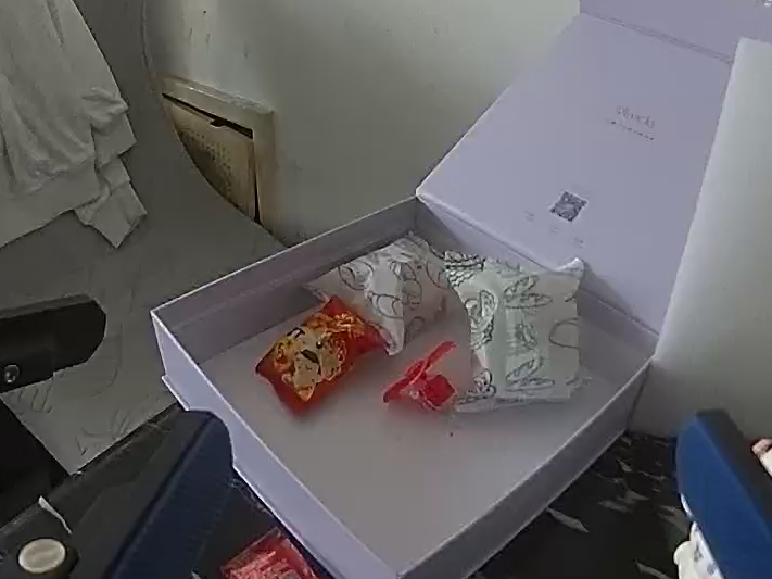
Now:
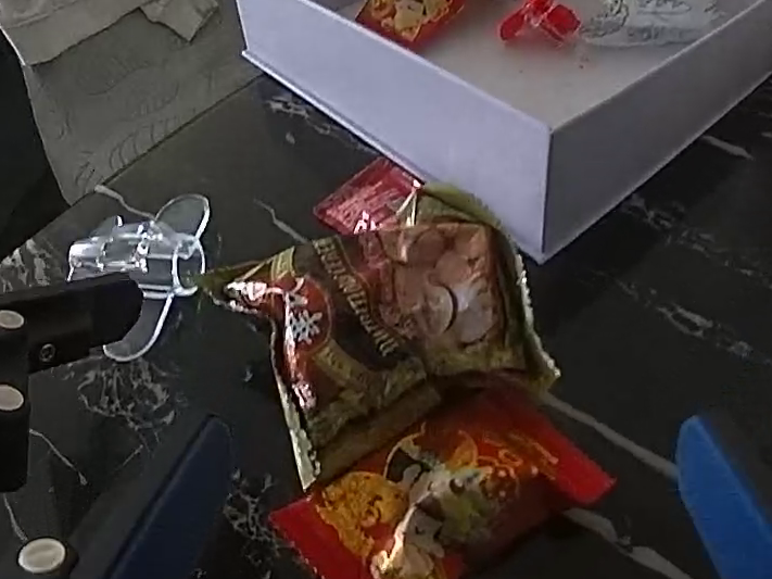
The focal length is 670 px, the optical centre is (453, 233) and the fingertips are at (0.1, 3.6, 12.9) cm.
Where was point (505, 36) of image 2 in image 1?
[388, 400]
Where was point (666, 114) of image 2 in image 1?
[512, 508]
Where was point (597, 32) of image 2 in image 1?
[469, 399]
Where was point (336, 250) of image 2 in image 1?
out of view
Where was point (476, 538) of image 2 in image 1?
out of view
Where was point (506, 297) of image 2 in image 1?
out of view
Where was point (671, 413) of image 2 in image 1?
out of view
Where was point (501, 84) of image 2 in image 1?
[379, 450]
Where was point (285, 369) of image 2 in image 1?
out of view
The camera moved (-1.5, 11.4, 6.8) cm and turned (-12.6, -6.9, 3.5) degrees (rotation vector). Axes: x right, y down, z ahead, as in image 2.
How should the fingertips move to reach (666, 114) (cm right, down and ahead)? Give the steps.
Match in image 1: (512, 508)
Lens distortion: too large to triangulate
Depth ≈ 25.4 cm
Right of the camera ≈ 8.4 cm
Down from the camera ≈ -4.7 cm
Offset = (right, down, depth) - fingertips = (8.4, -4.7, 25.4) - (0.1, 3.6, 12.9) = (8.3, -8.3, 12.5) cm
Between the fingers? no
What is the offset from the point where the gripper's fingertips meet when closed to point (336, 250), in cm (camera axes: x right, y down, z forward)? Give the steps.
Match in image 1: out of view, so can't triangulate
Depth ≈ 19.9 cm
Right of the camera = (x - centre x) * depth / focal length = (336 - 453) * 19.9 / 670 = -3.5 cm
Down from the camera = (y - centre y) * depth / focal length = (250 - 233) * 19.9 / 670 = 0.5 cm
Offset = (right, down, depth) - fingertips = (-3.5, 0.5, 19.9) - (0.1, 3.6, 12.9) = (-3.6, -3.1, 7.0) cm
Between the fingers? no
